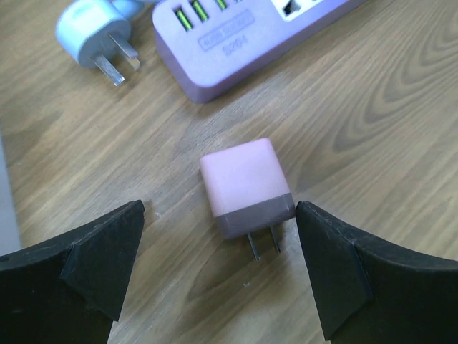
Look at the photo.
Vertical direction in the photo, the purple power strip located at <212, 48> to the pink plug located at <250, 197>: down.
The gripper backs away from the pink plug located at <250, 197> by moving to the left.
